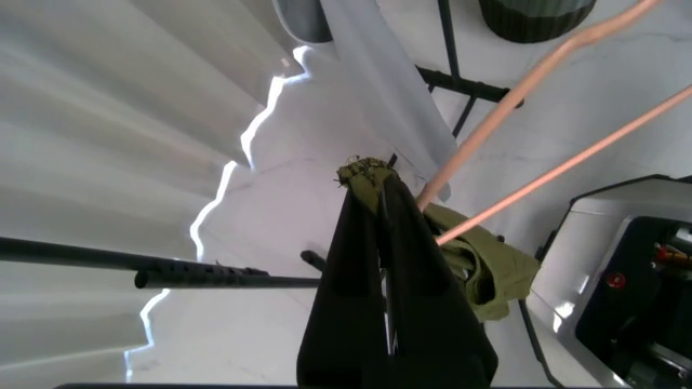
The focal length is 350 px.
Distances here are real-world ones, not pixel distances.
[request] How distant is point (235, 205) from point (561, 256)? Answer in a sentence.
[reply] distance from point (561, 256) to point (235, 205) is roughly 1104 mm
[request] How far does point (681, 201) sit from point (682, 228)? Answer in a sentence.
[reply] The Euclidean distance from point (682, 228) to point (681, 201) measures 74 mm.
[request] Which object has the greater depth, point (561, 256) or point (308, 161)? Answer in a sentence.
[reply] Given point (561, 256) and point (308, 161), the farther one from the lens is point (308, 161).
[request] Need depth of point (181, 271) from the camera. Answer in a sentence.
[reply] The distance between the camera and point (181, 271) comes out to 502 mm.
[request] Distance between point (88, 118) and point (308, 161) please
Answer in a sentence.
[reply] A straight line from point (88, 118) to point (308, 161) would be 672 mm long.
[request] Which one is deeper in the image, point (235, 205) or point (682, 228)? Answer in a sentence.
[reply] Out of point (682, 228) and point (235, 205), the one further from the camera is point (235, 205).
